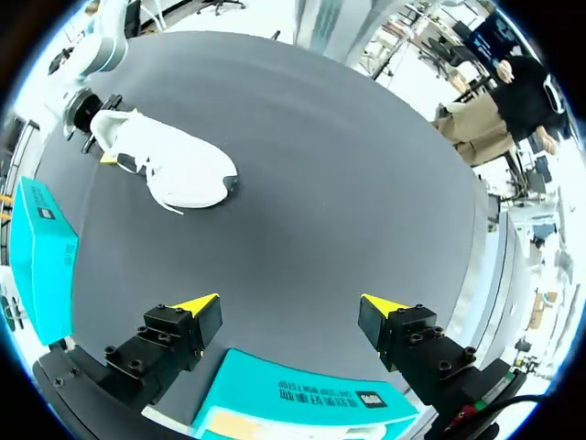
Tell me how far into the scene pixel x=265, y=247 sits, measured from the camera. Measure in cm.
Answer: 28.5
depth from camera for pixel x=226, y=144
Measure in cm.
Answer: 29.1
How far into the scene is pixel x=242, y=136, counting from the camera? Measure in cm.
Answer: 29.7
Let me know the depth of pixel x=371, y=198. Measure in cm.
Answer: 32.1
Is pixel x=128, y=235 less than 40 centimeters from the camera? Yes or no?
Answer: yes
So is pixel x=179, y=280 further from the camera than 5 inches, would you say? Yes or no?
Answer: yes
